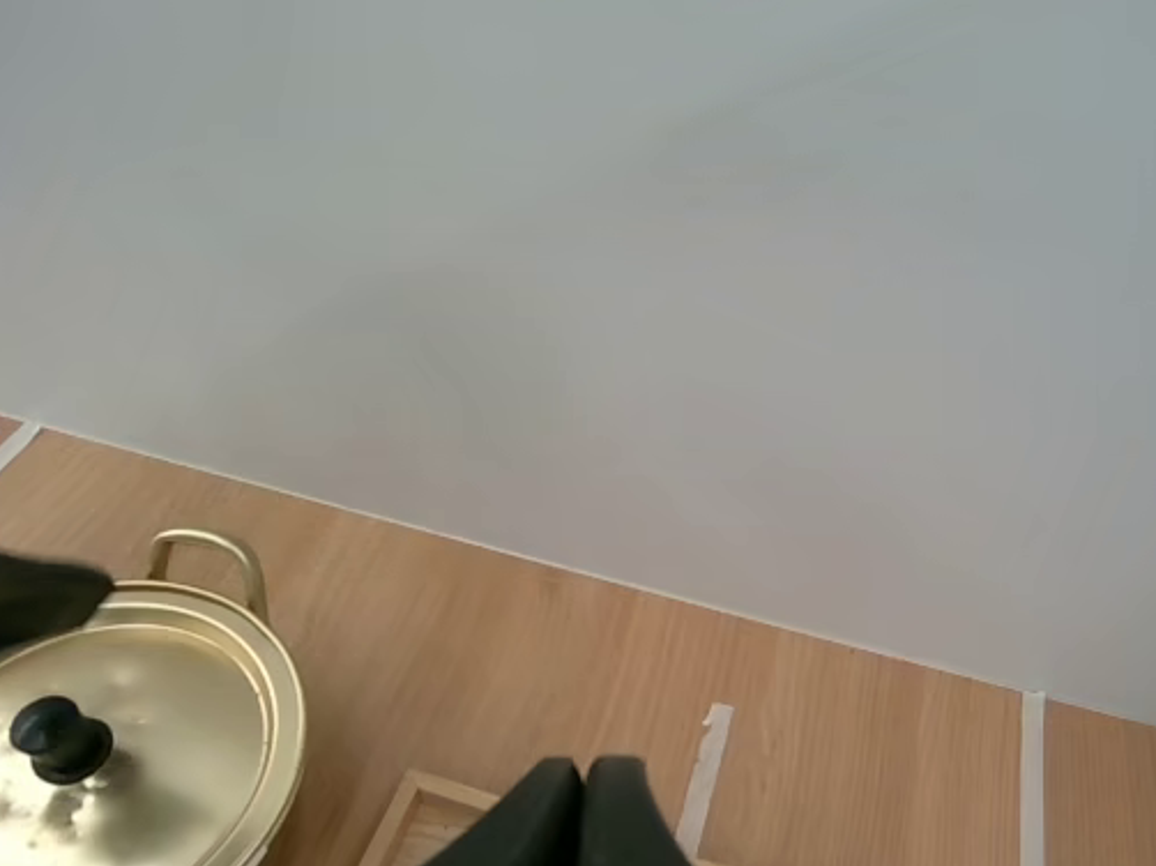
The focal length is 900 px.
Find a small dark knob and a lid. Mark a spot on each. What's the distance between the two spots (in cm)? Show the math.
Small dark knob: pixel (67, 742), depth ≈ 32.4 cm
Lid: pixel (123, 754), depth ≈ 34.4 cm
Difference across the image ≈ 1.2 cm
Depth difference = 34.4 − 32.4 = 2.0 cm
Total distance = √(difference across the image² + depth difference²) = √(1.2² + 2.0²) = 2.3 cm
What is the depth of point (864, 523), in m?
0.427
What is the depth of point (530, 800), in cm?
10.0
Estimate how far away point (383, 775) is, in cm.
42.7
